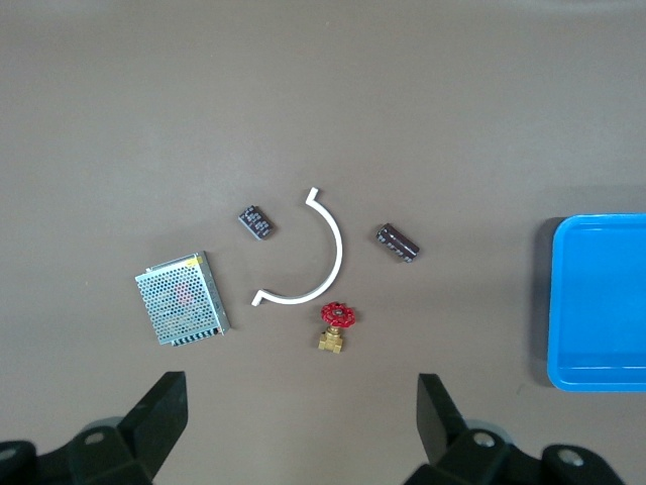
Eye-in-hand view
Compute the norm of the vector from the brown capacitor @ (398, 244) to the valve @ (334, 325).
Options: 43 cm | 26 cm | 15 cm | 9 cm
15 cm
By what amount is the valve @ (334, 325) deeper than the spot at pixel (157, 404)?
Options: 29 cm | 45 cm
45 cm
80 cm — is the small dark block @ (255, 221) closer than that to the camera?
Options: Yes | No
Yes
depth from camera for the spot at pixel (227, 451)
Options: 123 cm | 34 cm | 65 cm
65 cm
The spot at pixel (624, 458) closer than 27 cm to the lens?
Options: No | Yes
No
